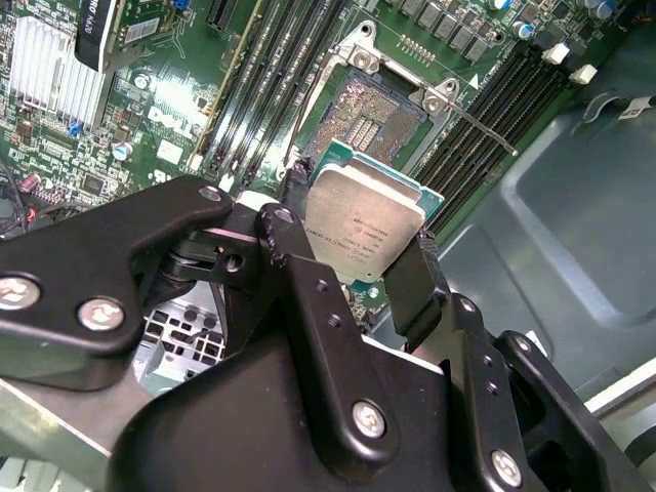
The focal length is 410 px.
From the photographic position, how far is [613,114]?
202mm

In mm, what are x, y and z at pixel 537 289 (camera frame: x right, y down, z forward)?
(102, 22, 196)

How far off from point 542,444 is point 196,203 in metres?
0.101

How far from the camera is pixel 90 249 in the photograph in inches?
2.78

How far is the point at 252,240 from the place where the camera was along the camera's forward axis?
107 millimetres

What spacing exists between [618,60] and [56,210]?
33.9cm

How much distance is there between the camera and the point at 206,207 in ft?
0.326

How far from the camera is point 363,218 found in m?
0.144

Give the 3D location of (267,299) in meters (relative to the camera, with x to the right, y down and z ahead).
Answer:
(-0.014, 0.013, 0.094)

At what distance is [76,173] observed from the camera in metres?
0.252

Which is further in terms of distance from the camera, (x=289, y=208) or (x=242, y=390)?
(x=289, y=208)

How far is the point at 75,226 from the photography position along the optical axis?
74 mm

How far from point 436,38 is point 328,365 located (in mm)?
199

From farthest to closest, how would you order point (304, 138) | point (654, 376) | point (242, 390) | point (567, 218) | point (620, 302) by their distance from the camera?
1. point (304, 138)
2. point (567, 218)
3. point (620, 302)
4. point (654, 376)
5. point (242, 390)

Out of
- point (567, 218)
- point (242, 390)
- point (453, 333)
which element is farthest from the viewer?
point (567, 218)

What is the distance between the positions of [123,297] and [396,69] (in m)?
0.191

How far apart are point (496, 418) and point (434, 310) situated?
4.8cm

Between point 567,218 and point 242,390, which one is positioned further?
point 567,218

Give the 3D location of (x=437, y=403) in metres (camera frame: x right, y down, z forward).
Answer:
(0.023, 0.033, 0.084)

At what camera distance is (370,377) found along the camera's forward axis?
7.1 centimetres

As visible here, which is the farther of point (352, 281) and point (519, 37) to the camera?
point (519, 37)

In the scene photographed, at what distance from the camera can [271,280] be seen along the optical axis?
0.310 ft

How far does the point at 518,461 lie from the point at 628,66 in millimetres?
218
